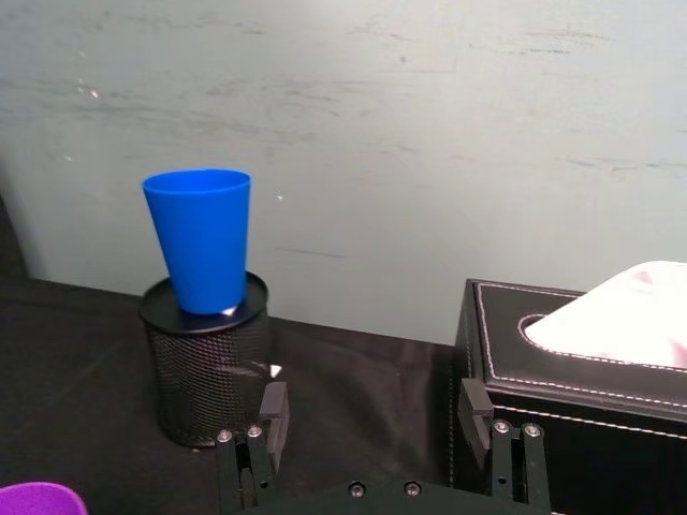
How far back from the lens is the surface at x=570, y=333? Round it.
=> 25 cm
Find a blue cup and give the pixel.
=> x=201, y=239
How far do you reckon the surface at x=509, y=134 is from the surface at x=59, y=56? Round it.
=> 71 cm
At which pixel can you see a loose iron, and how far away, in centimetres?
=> not in this picture
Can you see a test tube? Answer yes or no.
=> no
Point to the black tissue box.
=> x=580, y=365
